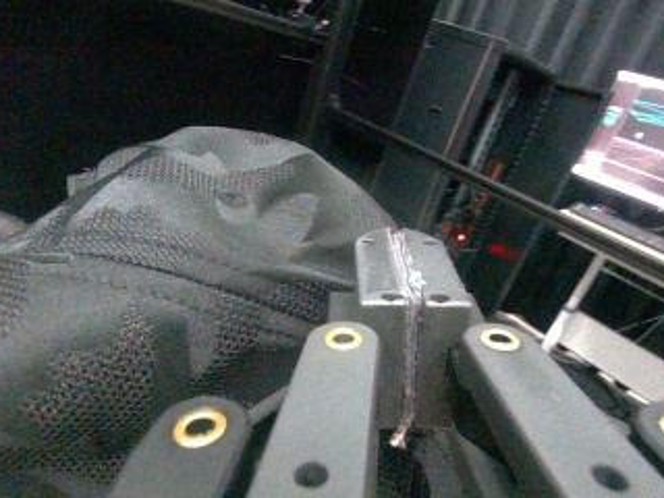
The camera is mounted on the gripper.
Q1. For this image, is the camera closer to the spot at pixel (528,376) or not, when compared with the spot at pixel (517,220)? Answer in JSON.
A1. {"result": true}

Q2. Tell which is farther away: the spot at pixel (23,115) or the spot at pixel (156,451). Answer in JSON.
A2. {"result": "spot at pixel (23,115)"}

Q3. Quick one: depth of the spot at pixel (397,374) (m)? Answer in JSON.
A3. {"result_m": 0.087}

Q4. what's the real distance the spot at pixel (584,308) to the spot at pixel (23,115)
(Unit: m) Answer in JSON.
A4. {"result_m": 1.999}

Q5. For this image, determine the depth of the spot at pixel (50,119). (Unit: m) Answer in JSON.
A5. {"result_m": 1.135}

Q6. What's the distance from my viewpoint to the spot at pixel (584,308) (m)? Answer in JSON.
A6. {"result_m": 1.820}

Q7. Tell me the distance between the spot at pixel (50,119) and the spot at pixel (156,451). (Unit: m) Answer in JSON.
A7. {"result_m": 1.319}

